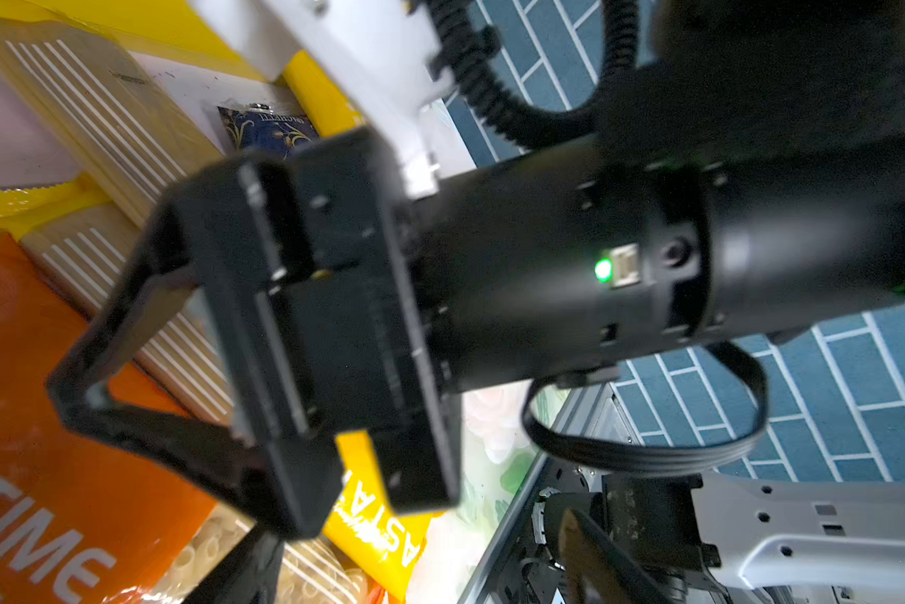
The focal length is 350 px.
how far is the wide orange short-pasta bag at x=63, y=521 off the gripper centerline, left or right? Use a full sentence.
Measured sideways from the fingers, the position of the wide orange short-pasta bag at x=63, y=521 is 5.3 inches left.
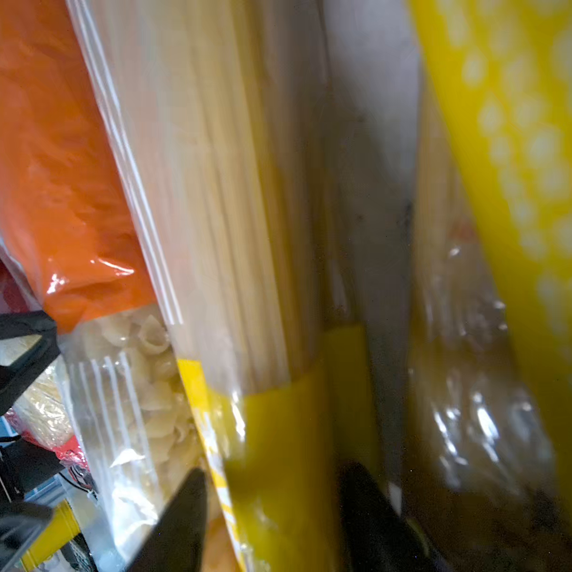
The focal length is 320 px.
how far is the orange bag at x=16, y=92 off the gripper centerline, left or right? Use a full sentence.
Measured sideways from the fingers, the position of the orange bag at x=16, y=92 is 3.2 inches left.
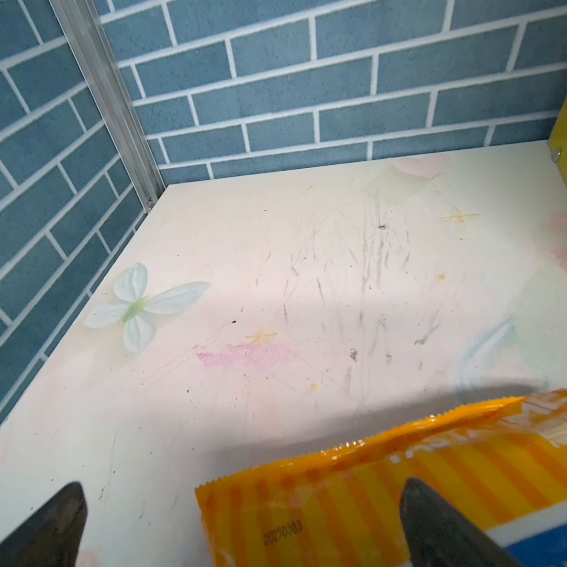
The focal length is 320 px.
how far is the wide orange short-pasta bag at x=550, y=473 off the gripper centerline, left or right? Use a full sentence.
Measured sideways from the fingers, the position of the wide orange short-pasta bag at x=550, y=473 is 4.3 inches right.
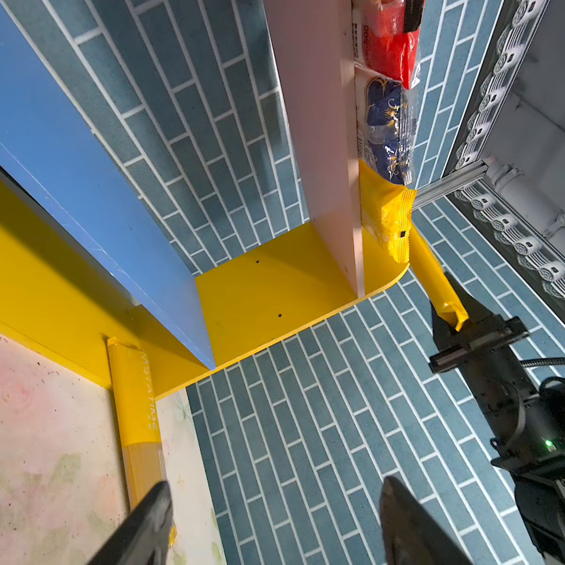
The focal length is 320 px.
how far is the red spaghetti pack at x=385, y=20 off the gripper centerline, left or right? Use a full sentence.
Measured sideways from the fingers, the position of the red spaghetti pack at x=385, y=20 is 3.0 inches right.
